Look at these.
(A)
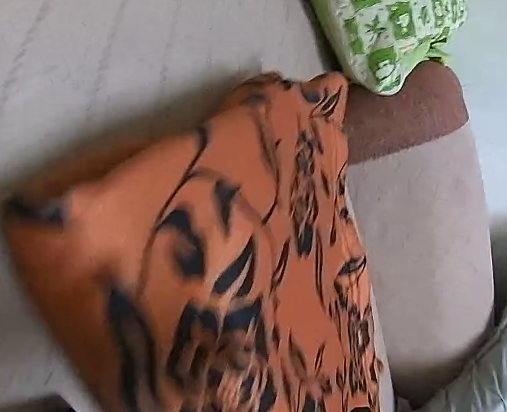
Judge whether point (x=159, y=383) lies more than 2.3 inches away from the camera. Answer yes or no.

yes

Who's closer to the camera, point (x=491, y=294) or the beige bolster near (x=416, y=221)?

the beige bolster near (x=416, y=221)

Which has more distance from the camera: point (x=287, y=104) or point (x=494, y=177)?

point (x=494, y=177)

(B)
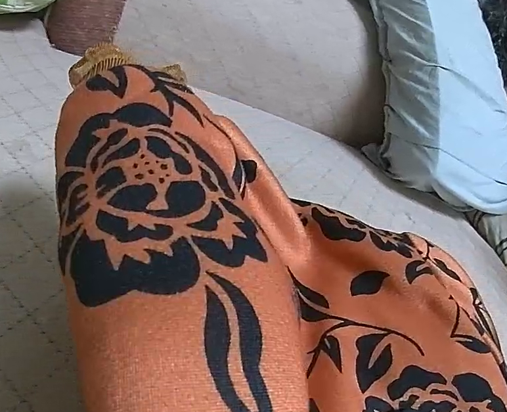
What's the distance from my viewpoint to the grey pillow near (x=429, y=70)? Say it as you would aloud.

twenty-three inches

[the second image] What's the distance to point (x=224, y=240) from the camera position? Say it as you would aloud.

four inches

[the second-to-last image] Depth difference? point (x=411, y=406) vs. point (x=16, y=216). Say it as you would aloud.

twenty-three inches

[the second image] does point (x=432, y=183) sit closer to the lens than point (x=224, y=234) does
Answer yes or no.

no

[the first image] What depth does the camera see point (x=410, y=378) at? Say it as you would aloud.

twenty-six inches

